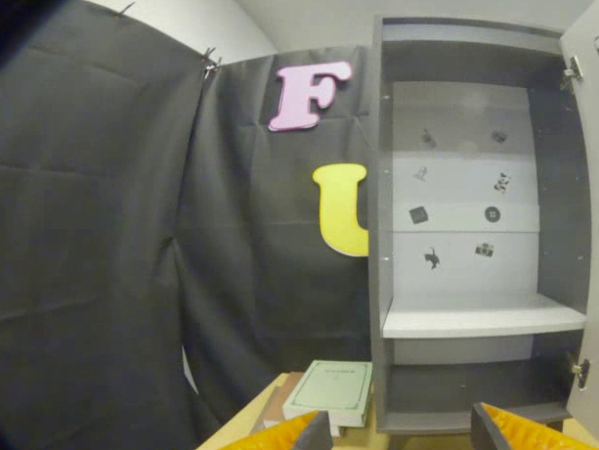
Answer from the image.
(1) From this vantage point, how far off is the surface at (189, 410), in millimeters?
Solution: Approximately 885 mm.
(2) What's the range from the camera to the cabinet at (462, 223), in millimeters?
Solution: 670 mm.
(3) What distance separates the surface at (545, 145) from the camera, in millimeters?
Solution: Depth: 536 mm.
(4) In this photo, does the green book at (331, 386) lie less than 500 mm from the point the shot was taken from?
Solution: No.
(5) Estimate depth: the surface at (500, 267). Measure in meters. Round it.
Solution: 0.63 m or so.
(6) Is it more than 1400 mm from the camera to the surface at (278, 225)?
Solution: No.
